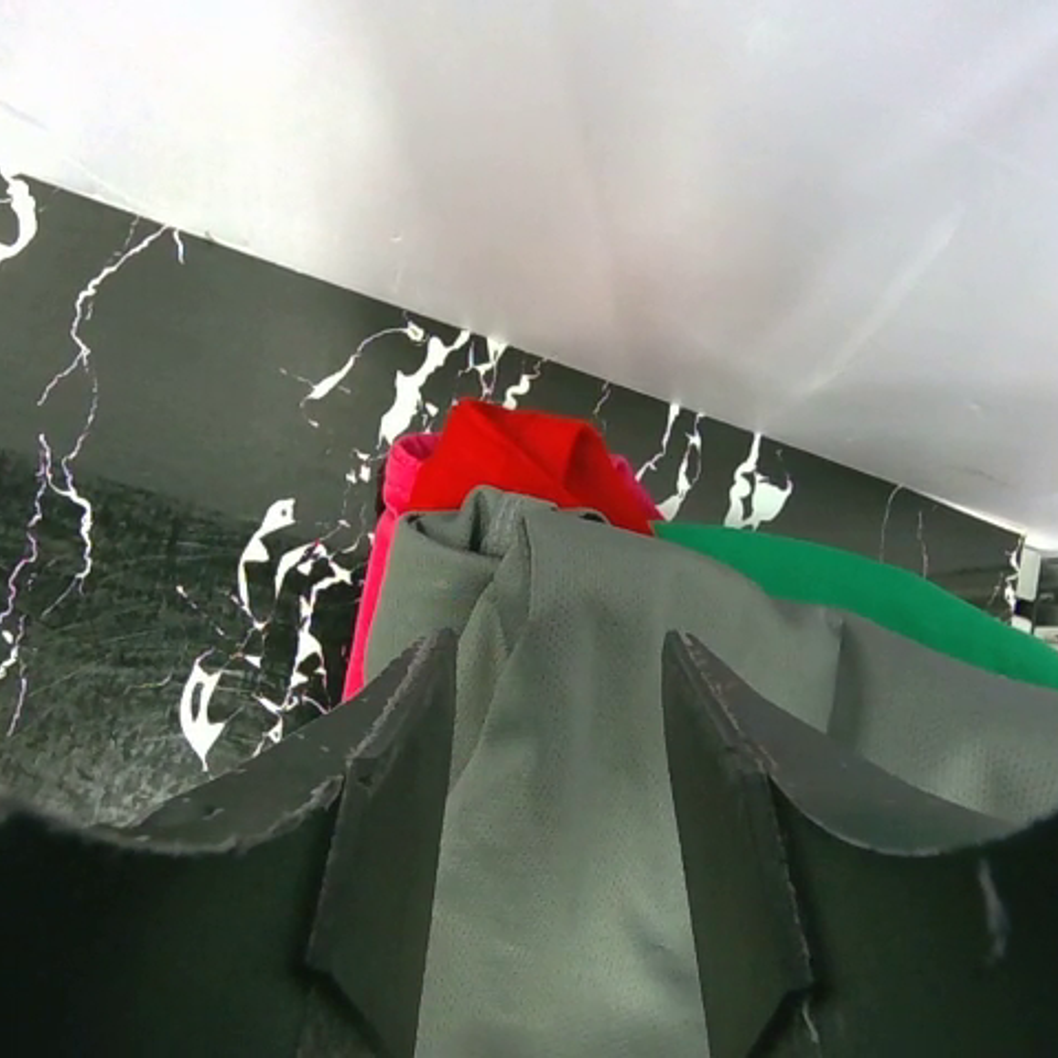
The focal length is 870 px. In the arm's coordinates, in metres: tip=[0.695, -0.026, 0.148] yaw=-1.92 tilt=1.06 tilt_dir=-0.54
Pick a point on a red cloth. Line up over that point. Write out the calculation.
Red cloth: at (536, 452)
Where the gripper would land: (497, 656)
Error right in the picture ~ 0.019 m
Error up in the picture ~ 0.055 m
Picture right, in the arm's axes = (cos(yaw), sin(yaw)) = (cos(-1.92), sin(-1.92)) = (-0.342, -0.940)
Picture up, in the arm's axes = (-sin(yaw), cos(yaw)) = (0.940, -0.342)
Move = error right * picture right + error up * picture up = 0.019 * (-0.342, -0.940) + 0.055 * (0.940, -0.342) = (0.045, -0.037) m
New position = tip + move = (0.695, -0.026) + (0.045, -0.037) = (0.740, -0.063) m
Distance to move = sqrt(0.045**2 + (-0.037)**2) = 0.058 m
Already lined up (within 0.02 m)? 0.058 >= 0.02, so no
